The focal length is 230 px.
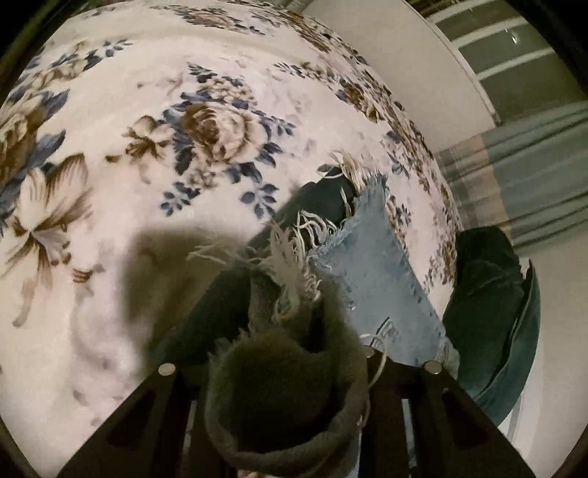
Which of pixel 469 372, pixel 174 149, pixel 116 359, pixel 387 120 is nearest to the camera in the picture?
pixel 116 359

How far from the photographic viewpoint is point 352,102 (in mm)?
450

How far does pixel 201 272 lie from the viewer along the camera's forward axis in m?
0.169

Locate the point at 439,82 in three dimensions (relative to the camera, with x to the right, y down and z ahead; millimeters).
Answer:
(794, -915, 785)

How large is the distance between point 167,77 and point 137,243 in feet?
0.667

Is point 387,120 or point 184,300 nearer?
point 184,300

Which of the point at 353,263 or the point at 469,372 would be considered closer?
the point at 353,263

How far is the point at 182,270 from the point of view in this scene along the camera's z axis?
6.23 inches

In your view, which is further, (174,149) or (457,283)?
(457,283)

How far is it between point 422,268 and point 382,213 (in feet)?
1.166

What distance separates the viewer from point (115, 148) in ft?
0.436

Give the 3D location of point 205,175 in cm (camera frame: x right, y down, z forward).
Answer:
(-8.2, -6.8, 18.7)

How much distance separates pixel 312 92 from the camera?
351mm

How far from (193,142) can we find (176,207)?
0.235ft

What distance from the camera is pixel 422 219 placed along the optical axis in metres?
0.524

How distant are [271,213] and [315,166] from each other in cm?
11.3

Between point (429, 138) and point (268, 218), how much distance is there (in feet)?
4.296

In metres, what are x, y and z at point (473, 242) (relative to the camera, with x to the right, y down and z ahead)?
(0.656, -0.024, 0.638)

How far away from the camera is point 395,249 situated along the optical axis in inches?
7.89

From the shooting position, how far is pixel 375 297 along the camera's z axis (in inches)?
6.74

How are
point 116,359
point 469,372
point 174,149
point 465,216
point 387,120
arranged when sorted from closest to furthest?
1. point 116,359
2. point 174,149
3. point 469,372
4. point 387,120
5. point 465,216

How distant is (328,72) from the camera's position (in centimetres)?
43.2

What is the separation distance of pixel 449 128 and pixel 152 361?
4.907 feet
